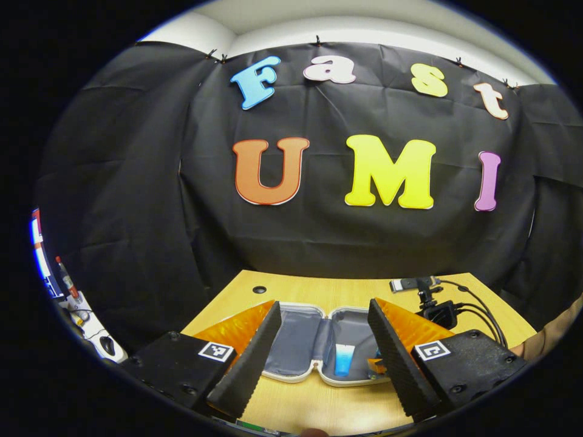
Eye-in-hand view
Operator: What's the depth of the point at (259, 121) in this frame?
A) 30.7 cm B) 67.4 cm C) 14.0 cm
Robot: B
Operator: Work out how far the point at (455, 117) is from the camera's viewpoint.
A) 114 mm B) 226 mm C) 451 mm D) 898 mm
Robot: C
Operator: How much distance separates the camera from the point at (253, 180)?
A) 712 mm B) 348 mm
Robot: A
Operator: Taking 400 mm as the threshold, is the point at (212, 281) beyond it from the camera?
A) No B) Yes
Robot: B
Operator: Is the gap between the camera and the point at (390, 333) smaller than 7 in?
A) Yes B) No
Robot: A
